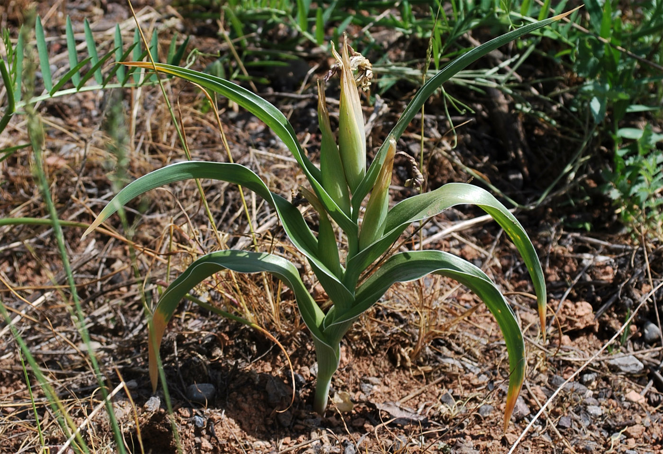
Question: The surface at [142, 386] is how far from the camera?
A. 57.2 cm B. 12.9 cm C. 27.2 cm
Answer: A

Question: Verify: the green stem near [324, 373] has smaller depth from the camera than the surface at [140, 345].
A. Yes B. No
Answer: A

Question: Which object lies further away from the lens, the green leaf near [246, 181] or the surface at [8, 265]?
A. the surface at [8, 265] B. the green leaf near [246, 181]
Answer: A

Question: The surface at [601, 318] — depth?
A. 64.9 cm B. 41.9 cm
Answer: A

